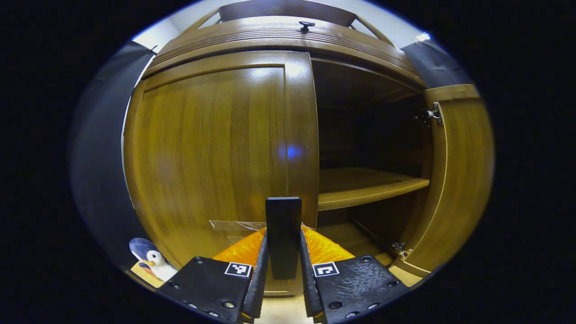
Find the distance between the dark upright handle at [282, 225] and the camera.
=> 11.5 centimetres
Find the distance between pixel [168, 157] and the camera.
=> 12.0 centimetres
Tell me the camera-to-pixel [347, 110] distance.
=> 46.4 centimetres
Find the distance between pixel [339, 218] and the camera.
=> 53.2 centimetres
